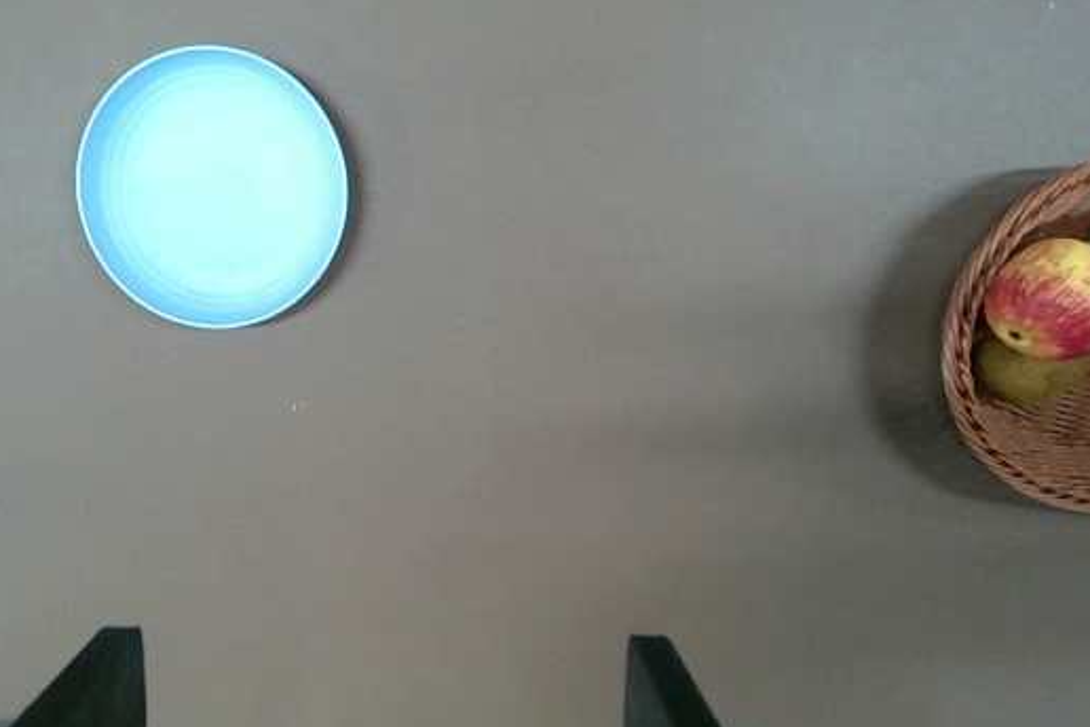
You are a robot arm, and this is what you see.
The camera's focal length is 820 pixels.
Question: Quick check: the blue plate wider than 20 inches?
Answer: no

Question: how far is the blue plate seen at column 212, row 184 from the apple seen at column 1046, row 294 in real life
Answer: Around 21.7 inches.

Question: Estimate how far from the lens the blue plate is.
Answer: The depth is 23.8 inches.

